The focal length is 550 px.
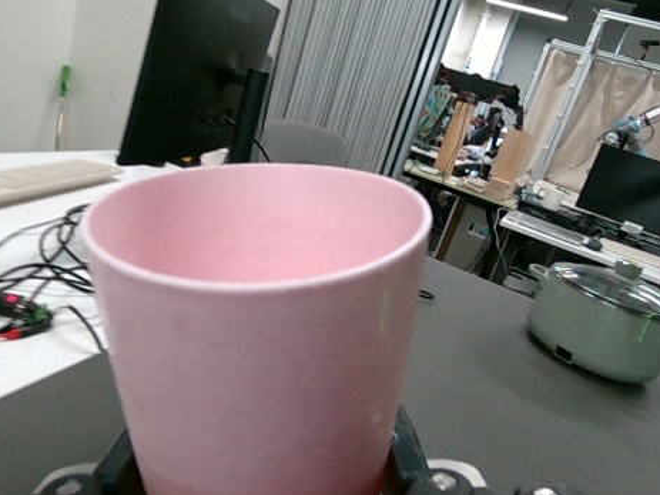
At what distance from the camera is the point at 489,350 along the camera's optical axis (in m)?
0.951

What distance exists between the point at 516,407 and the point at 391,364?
2.497 feet

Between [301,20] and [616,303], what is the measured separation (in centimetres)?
213.2

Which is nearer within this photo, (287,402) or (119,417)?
(287,402)

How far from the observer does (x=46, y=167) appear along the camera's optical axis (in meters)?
1.147

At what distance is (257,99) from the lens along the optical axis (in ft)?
3.344

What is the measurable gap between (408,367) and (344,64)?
2019 mm

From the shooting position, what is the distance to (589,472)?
0.686 metres

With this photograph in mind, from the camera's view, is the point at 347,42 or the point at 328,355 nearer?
the point at 328,355

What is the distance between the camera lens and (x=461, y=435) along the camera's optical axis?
2.217ft

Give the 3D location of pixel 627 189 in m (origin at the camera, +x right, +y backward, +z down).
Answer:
(1.371, -2.582, -0.270)

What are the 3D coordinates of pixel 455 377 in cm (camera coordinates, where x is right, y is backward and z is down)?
(18.3, -81.8, 19.0)

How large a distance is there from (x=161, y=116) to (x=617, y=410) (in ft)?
2.800

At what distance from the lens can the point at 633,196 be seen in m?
2.581

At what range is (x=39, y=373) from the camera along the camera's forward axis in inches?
21.84

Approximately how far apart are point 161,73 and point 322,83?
74.15 inches

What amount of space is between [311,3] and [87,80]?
42.92 inches

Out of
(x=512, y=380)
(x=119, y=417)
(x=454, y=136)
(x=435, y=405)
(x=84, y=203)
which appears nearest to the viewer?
(x=119, y=417)

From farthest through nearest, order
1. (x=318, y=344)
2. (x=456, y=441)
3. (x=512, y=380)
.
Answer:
(x=512, y=380) → (x=456, y=441) → (x=318, y=344)

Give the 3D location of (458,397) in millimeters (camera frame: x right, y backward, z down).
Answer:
(176, -765, 206)

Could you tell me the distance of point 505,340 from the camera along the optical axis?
1.018 m

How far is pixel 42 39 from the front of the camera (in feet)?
7.569

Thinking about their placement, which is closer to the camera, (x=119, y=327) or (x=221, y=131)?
(x=119, y=327)
